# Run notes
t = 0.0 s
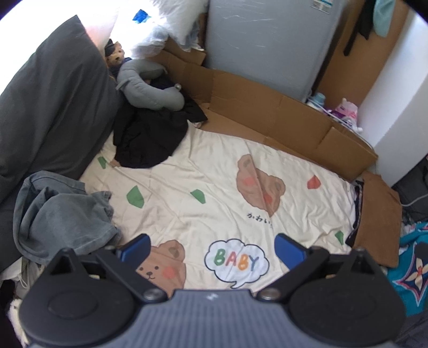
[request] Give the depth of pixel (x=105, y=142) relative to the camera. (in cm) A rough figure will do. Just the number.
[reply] 65
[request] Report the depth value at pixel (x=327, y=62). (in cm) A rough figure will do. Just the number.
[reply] 70
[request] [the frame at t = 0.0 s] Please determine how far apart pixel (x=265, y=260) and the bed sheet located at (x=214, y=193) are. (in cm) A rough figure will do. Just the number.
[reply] 27
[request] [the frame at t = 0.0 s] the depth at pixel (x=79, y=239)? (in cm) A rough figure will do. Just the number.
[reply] 38
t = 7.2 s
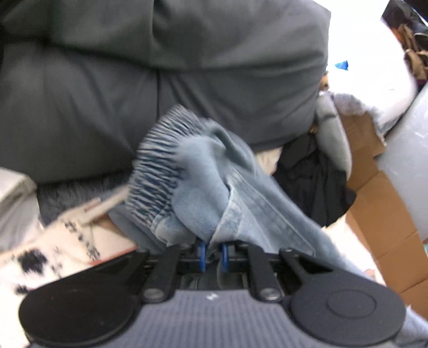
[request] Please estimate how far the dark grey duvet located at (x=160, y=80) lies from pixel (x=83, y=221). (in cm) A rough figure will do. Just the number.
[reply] 25
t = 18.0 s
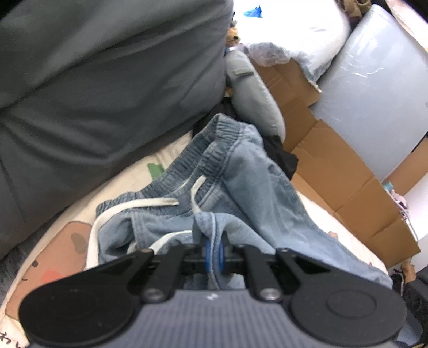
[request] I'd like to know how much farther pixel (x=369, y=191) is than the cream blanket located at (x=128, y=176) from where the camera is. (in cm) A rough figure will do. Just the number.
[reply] 22
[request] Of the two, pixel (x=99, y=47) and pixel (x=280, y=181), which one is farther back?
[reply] pixel (x=280, y=181)
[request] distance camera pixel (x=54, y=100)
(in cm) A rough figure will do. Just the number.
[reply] 14
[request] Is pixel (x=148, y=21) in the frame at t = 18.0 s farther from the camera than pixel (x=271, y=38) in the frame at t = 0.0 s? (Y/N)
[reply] N
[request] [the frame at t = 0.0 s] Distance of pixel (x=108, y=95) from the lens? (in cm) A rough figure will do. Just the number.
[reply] 58
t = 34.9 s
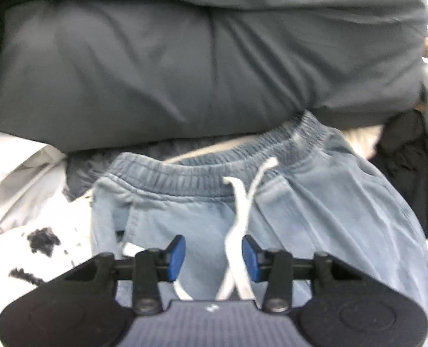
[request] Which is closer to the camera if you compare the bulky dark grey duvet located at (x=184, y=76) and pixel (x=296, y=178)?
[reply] bulky dark grey duvet located at (x=184, y=76)
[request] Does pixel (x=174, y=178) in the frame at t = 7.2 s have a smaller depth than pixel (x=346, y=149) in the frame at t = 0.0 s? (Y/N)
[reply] Y
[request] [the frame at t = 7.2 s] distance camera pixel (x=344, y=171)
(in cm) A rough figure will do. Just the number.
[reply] 45
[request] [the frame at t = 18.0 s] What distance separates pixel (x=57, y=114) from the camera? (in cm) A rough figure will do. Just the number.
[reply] 15
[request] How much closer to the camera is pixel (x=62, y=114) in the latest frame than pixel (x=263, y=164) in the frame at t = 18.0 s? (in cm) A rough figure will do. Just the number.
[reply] 9
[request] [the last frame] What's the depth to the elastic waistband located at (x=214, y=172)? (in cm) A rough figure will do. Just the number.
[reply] 26
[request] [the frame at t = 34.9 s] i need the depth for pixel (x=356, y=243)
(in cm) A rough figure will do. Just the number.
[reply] 25
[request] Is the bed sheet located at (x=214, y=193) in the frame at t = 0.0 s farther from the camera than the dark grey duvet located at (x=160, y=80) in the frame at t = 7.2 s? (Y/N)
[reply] Y
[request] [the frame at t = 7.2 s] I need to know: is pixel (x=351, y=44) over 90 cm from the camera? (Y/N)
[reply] N
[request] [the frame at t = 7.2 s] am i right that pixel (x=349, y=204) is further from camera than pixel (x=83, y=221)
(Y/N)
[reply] Y
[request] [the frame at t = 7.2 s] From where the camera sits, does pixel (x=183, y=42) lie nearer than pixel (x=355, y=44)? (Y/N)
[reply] Y
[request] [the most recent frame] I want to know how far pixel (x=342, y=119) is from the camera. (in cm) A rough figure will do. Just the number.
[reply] 33
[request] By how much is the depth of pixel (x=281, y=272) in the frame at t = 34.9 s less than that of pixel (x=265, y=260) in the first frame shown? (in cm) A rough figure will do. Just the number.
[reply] 48
